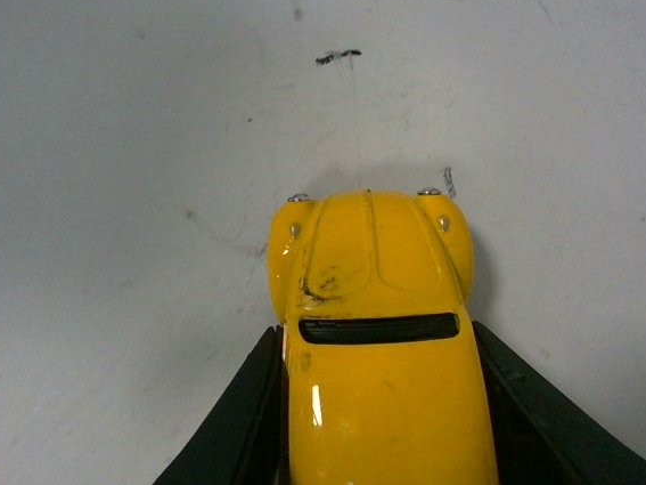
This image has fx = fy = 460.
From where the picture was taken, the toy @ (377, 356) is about 8.2 cm away.
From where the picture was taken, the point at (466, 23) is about 15.1 cm away.
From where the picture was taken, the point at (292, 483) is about 7.5 cm away.
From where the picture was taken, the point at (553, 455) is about 6.5 cm away.
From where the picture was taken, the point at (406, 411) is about 7.8 cm away.
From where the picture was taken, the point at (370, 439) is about 7.6 cm away.
